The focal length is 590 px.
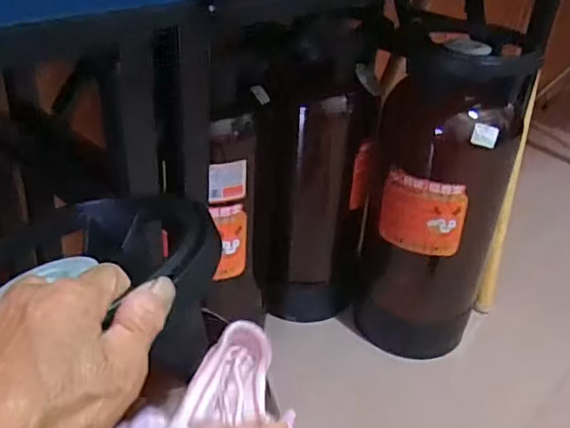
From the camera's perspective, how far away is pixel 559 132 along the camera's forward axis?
7.154ft

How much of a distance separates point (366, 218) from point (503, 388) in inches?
16.89

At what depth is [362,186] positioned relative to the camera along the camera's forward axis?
1.08 meters

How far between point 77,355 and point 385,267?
927mm

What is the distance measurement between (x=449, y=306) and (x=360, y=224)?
22.2 centimetres

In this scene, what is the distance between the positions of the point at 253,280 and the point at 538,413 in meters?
0.57

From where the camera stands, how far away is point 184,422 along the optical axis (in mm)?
333

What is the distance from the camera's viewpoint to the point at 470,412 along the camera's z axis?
113.3cm

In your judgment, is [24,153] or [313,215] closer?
[24,153]

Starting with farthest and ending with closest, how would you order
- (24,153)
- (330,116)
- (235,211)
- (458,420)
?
1. (458,420)
2. (330,116)
3. (235,211)
4. (24,153)

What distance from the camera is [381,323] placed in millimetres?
1156

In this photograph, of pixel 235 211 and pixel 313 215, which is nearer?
pixel 235 211

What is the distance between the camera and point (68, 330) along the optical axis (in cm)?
25.0

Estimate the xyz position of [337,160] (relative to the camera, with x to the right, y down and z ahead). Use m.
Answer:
(0.094, -0.097, 1.061)

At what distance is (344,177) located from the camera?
1.07 m

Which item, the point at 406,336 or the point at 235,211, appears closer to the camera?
the point at 235,211

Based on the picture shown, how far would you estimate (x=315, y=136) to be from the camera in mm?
1034

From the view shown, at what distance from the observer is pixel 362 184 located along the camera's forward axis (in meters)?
1.08

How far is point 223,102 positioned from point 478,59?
38.1 cm

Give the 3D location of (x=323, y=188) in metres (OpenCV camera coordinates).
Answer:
(0.070, -0.047, 1.082)

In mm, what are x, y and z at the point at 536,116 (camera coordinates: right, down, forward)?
(958, -370, 2246)

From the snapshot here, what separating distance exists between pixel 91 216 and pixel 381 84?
671 millimetres

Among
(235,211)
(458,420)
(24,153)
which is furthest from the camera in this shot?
(458,420)
